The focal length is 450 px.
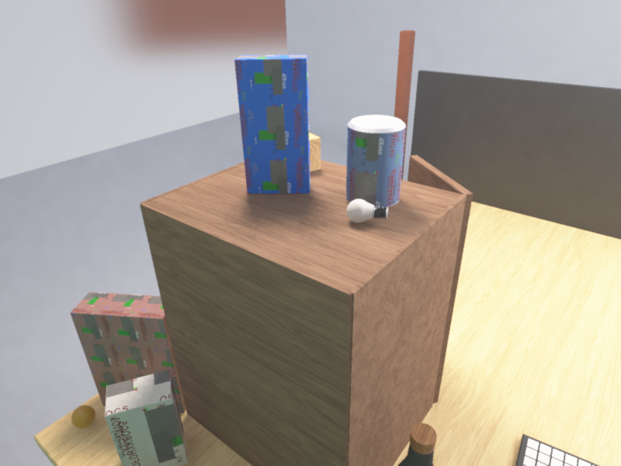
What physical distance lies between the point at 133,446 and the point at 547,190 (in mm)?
1371

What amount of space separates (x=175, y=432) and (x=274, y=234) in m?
0.393

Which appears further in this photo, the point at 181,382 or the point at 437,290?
the point at 181,382

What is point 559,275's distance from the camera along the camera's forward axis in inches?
47.58

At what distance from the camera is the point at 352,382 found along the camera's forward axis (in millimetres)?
497

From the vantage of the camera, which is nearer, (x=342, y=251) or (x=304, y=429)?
(x=342, y=251)

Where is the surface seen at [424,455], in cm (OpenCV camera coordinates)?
(13.4, 26.2, 52.6)

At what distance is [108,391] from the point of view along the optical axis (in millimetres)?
687

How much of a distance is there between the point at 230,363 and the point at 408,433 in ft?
1.120

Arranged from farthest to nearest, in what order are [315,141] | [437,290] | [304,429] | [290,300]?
[315,141] > [437,290] > [304,429] > [290,300]

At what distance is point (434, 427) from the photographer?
80.2cm

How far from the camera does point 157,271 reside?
0.679 meters

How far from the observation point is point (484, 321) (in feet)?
3.440

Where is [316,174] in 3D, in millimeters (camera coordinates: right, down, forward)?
(9, -94, 715)

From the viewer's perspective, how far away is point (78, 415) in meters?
0.796

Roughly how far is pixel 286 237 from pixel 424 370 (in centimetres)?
35.6

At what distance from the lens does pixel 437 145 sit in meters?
1.628
